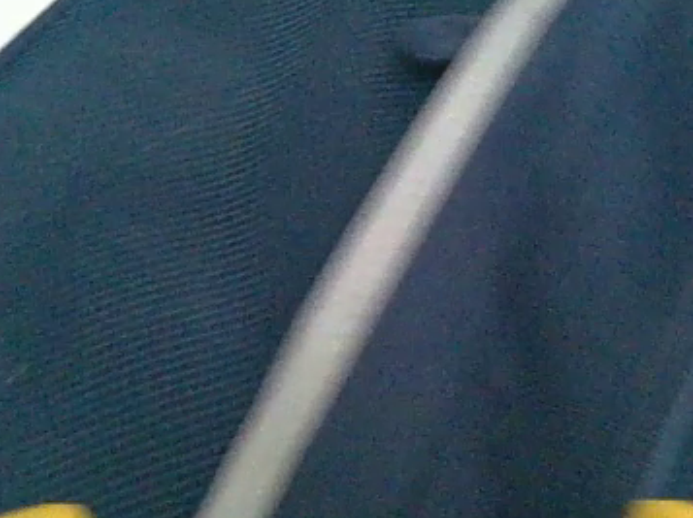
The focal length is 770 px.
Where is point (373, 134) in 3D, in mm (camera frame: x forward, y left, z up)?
(179, -6, 29)

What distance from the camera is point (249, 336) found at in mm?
157

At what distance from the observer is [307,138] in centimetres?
17.6

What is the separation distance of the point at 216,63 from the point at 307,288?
0.058 meters

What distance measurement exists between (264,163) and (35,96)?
0.051 metres

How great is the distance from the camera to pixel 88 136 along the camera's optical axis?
16.3 centimetres

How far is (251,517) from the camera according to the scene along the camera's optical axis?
0.143 metres

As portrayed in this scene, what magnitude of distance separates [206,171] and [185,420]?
2.13 inches

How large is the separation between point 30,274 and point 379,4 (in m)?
0.107

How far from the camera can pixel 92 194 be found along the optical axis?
0.159 metres

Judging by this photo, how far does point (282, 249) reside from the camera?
0.544 feet

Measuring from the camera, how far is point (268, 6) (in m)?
0.186

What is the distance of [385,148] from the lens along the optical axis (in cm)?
17.8

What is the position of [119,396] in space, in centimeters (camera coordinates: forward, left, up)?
(14.9, 4.4, -2.7)

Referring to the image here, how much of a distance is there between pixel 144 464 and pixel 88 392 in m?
0.018

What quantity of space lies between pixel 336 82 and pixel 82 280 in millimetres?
75

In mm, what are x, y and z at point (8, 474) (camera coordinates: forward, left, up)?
(140, 63, -40)

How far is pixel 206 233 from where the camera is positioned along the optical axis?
16.3cm
